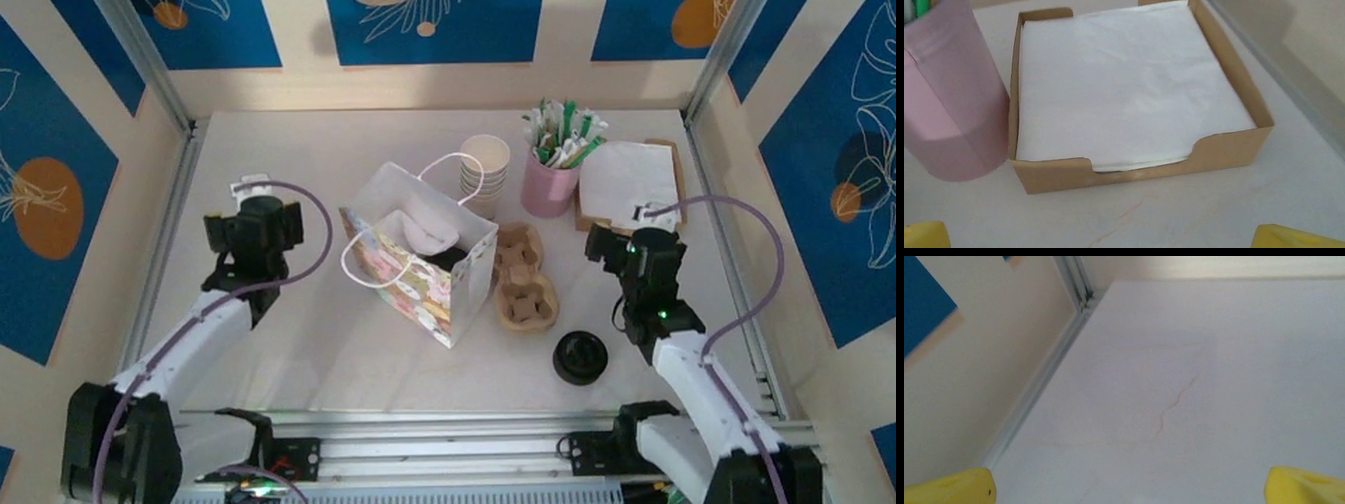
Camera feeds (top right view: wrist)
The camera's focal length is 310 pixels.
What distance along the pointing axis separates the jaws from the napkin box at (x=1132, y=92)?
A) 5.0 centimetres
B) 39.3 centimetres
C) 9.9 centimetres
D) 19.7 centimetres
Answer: D
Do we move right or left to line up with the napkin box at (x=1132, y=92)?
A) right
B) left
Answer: A
